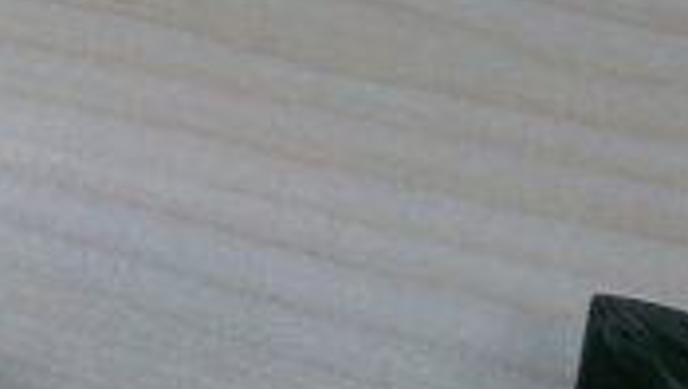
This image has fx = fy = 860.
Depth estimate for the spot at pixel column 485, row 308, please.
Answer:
The spot at pixel column 485, row 308 sits about 119 millimeters away.
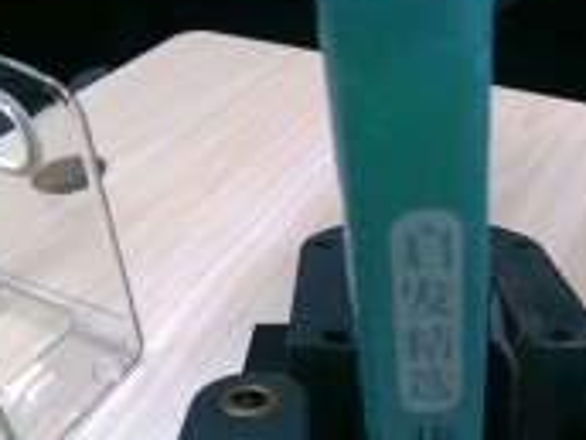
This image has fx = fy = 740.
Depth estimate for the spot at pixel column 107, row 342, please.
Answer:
The spot at pixel column 107, row 342 sits about 379 millimeters away.
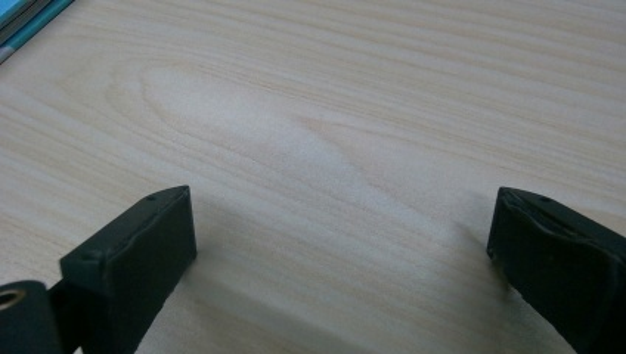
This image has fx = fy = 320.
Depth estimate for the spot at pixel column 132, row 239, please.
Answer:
The spot at pixel column 132, row 239 sits about 61 millimeters away.
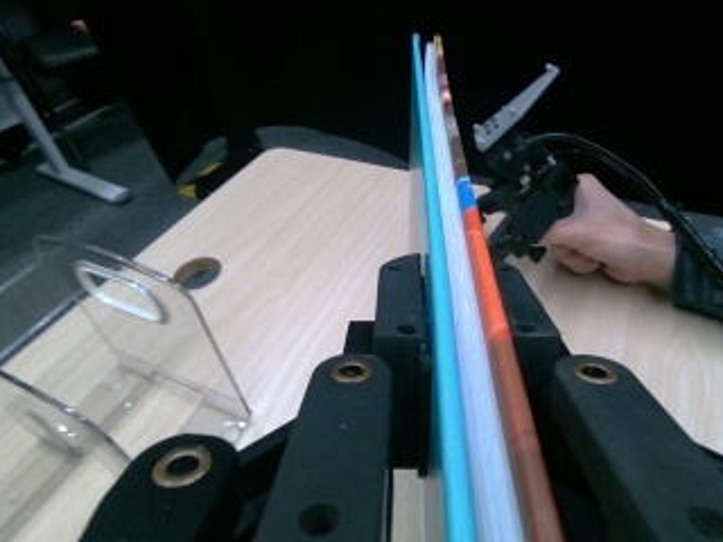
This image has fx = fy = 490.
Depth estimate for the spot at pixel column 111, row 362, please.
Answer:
The spot at pixel column 111, row 362 sits about 445 millimeters away.
